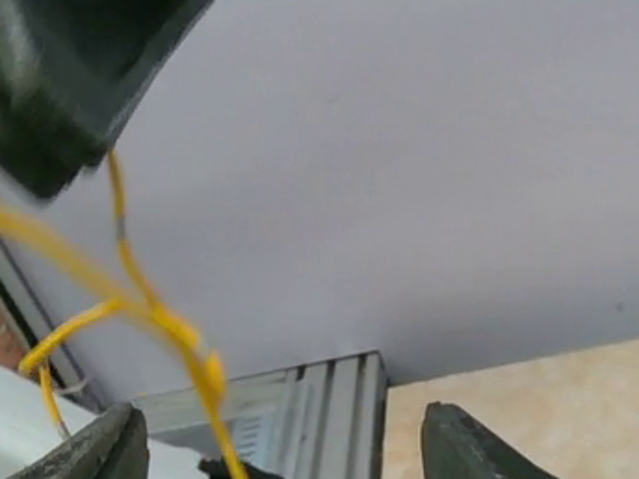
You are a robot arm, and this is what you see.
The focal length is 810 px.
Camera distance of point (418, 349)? approximately 71.9 cm
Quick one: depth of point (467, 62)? approximately 59.5 cm
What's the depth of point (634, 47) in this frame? approximately 57.6 cm
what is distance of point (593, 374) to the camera approximately 61.2 cm
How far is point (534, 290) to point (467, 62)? approximately 20.2 cm
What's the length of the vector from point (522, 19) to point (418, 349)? approximately 29.5 cm
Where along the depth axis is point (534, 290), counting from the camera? approximately 67.5 cm
